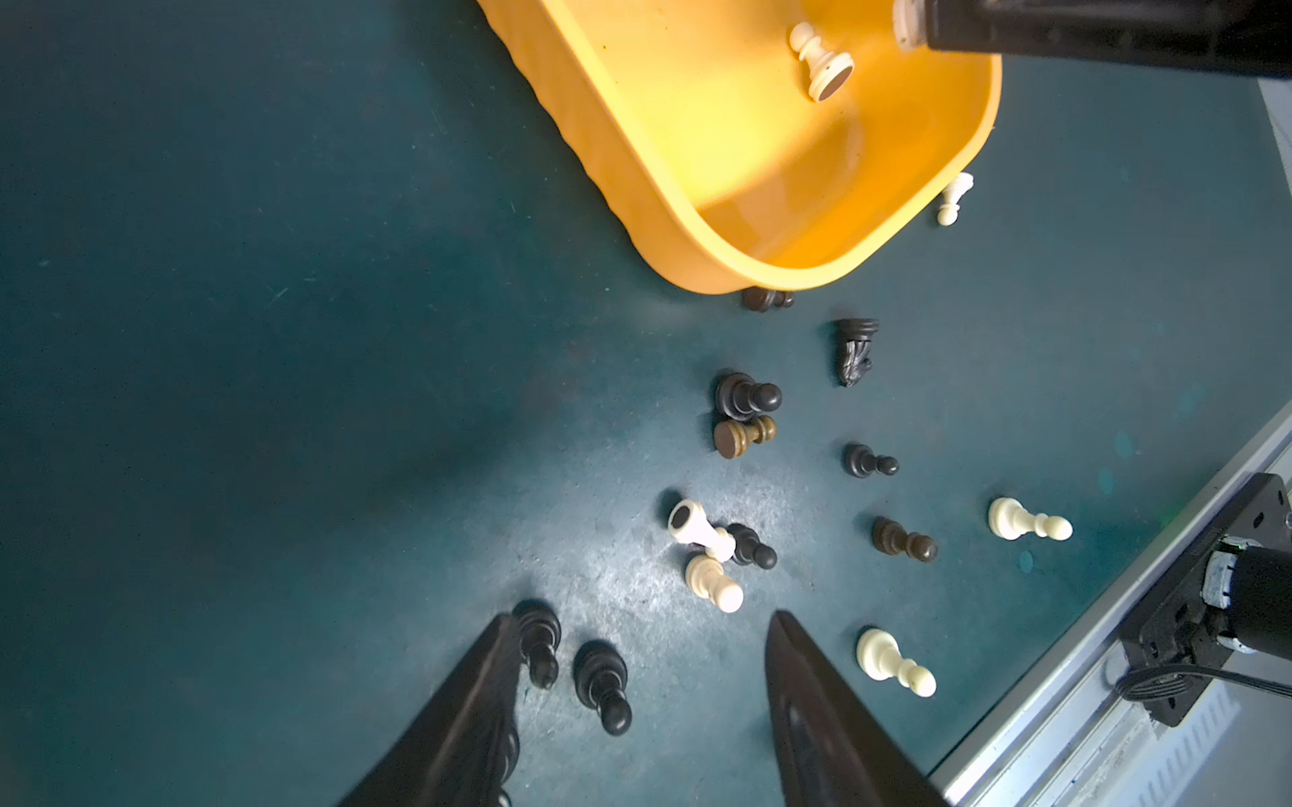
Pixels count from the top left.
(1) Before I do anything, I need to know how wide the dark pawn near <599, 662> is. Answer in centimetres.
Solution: 1.9 cm
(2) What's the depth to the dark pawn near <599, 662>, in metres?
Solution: 0.175 m
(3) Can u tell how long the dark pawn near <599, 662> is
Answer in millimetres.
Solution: 32 mm
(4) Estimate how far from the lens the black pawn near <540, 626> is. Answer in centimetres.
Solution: 16.7 cm
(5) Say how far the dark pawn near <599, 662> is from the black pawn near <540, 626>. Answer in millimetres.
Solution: 28 mm
